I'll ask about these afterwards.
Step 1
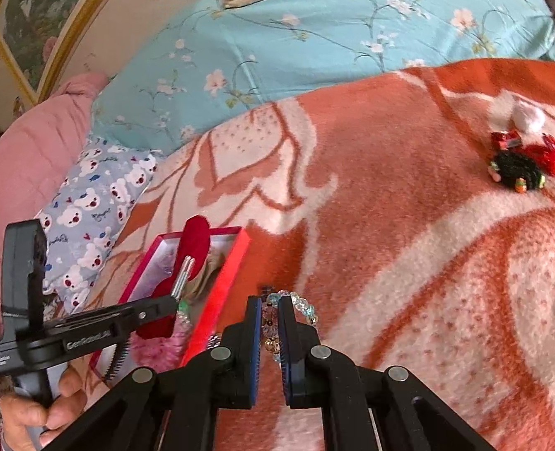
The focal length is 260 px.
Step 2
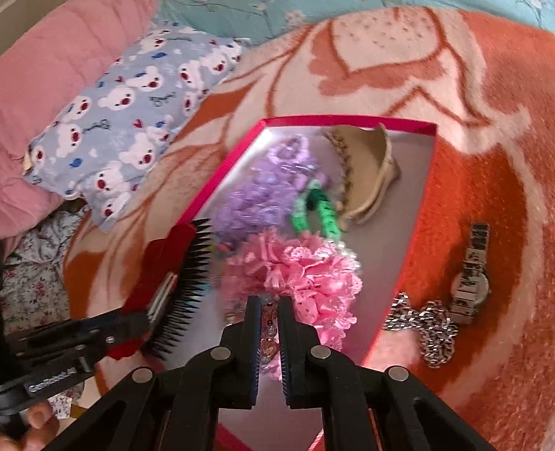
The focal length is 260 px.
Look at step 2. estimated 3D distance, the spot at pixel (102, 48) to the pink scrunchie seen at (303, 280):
27.7 inches
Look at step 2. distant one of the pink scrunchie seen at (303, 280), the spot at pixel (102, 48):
the spot at pixel (102, 48)
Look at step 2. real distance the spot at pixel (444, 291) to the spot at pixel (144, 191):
18.3 inches
